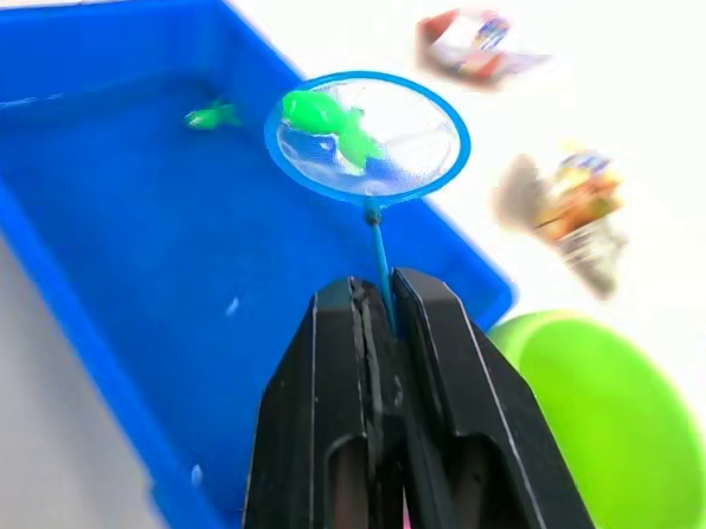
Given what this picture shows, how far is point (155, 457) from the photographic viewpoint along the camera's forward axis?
0.15 metres

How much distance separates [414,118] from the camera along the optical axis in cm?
18.7

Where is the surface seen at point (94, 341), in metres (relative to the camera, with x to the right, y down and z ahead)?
(-0.091, 0.027, 0.161)

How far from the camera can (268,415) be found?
0.06 m

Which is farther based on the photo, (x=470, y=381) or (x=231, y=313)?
(x=231, y=313)

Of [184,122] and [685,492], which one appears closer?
[685,492]

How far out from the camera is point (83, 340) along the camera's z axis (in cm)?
16.0

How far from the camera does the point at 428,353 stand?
2.57 inches

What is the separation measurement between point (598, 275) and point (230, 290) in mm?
297

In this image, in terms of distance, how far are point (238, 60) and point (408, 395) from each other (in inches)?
11.69

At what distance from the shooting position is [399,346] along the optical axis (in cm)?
7.0

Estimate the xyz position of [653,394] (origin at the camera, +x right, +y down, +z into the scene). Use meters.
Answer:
(0.150, 0.065, 0.232)

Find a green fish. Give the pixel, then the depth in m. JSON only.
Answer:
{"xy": [322, 115], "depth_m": 0.179}

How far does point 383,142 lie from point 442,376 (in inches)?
5.48

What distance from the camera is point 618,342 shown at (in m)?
0.24

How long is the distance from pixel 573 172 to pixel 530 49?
0.658 feet

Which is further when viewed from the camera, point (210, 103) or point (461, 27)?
point (461, 27)

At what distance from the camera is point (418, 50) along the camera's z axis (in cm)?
50.9
